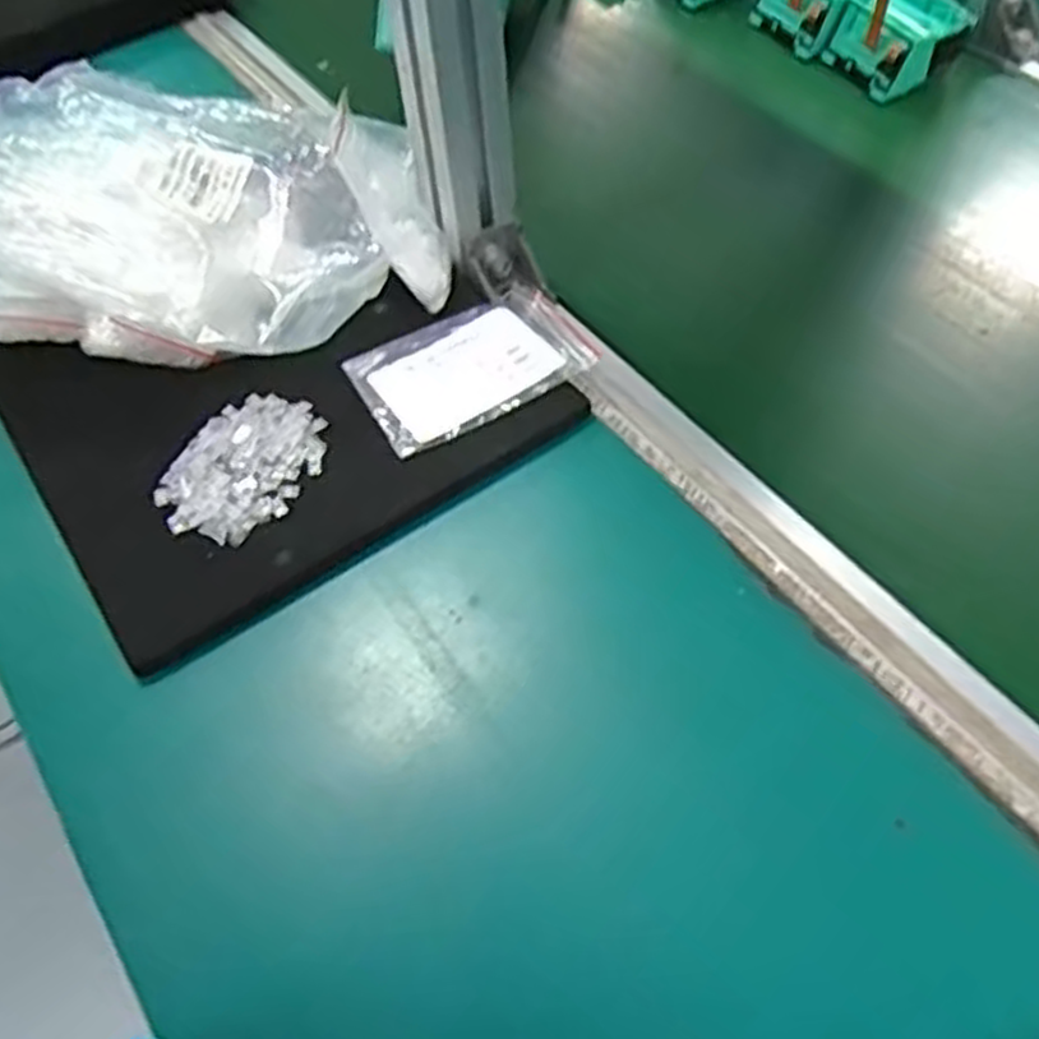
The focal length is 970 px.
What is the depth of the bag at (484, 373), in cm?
52.0
